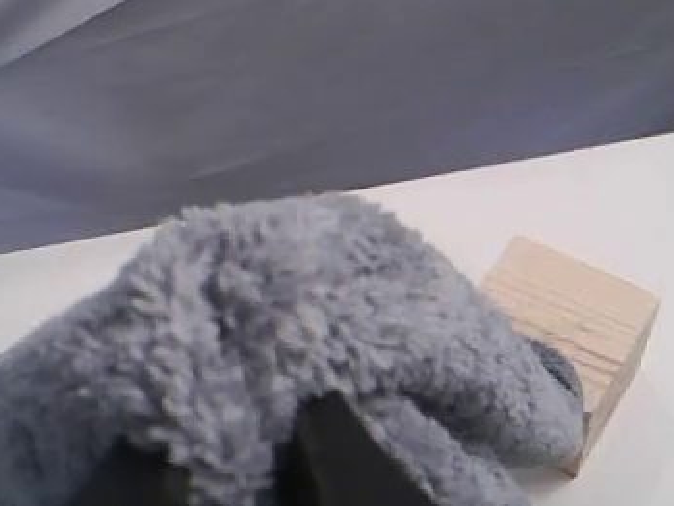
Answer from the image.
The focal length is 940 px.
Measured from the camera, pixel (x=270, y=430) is 4 inches away.
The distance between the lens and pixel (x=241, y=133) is 46 inches.
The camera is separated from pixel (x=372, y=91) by 45 inches.
